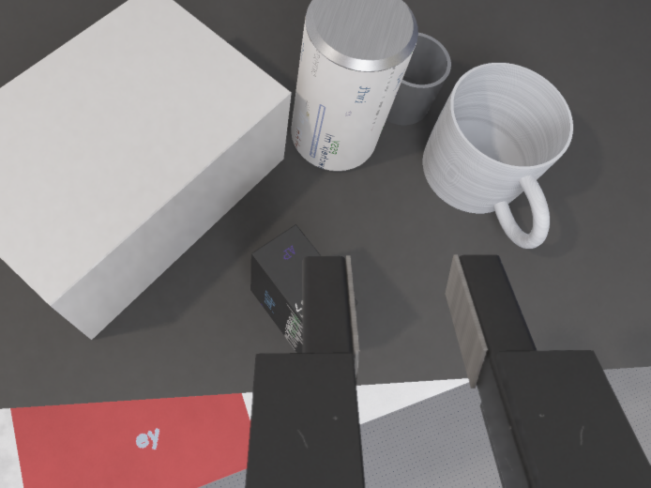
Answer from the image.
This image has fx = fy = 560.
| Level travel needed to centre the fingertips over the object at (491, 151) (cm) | 20.1 |
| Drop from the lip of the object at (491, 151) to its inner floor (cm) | 6.4 |
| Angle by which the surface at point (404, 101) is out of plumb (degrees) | 2 |
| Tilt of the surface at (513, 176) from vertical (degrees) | 0 |
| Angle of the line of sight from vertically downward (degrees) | 23 |
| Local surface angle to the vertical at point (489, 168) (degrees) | 0 |
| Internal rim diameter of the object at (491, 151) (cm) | 7.9 |
